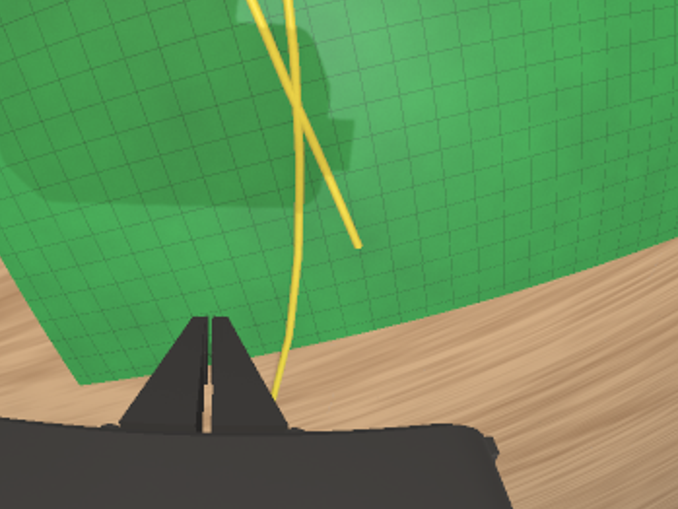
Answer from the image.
### From where this photo was taken, how far away is the point at x=53, y=154, in inches? No need to be exact.
8 inches

### the point at x=453, y=282 further than 6 inches from cam
Write 1 for yes and 0 for no.
1

### Please determine whether the point at x=599, y=443 is closer to the camera than the point at x=177, y=290. Write 1 for yes and 0 for no.
0

